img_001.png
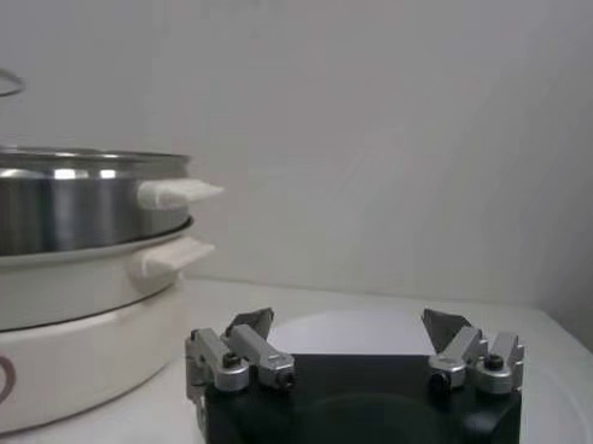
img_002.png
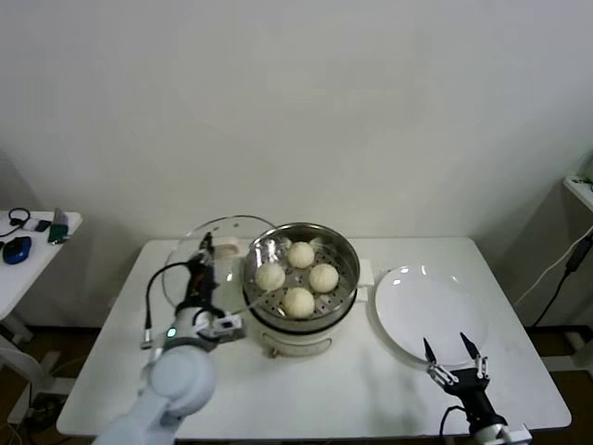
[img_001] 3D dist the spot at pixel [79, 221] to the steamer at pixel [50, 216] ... 1.9 centimetres
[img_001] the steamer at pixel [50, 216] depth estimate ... 30.7 centimetres
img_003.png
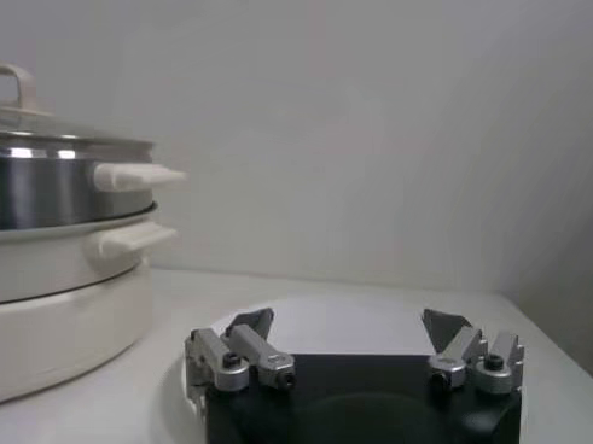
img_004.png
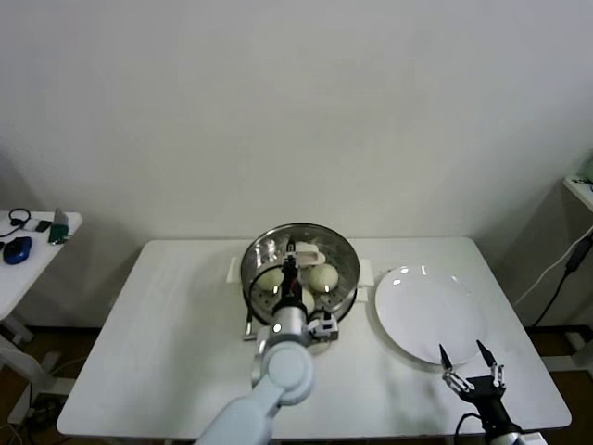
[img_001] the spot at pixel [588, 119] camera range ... 55.8 centimetres
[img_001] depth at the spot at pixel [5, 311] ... 30.7 centimetres
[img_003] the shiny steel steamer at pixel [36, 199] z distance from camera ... 32.7 centimetres
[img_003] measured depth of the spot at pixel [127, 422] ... 32.7 centimetres
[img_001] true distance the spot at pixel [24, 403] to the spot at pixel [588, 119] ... 75.2 centimetres
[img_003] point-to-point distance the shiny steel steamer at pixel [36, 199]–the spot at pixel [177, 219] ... 39.0 centimetres
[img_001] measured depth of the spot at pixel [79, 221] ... 31.9 centimetres
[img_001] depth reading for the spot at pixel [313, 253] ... 68.0 centimetres
